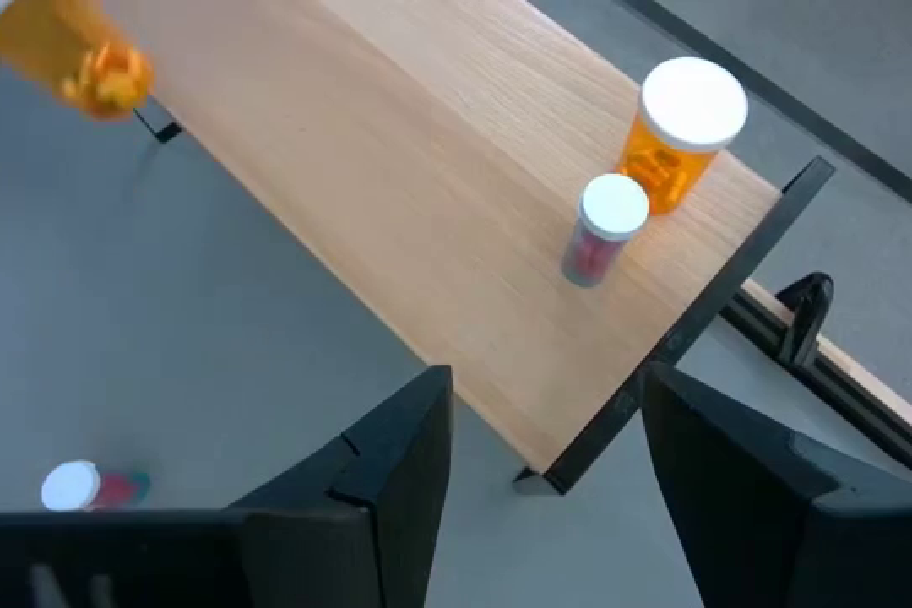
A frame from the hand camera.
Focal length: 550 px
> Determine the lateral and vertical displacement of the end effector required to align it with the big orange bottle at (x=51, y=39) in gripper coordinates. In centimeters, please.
left: 18.3 and up: 7.6
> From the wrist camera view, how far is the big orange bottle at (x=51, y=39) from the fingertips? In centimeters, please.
23.9
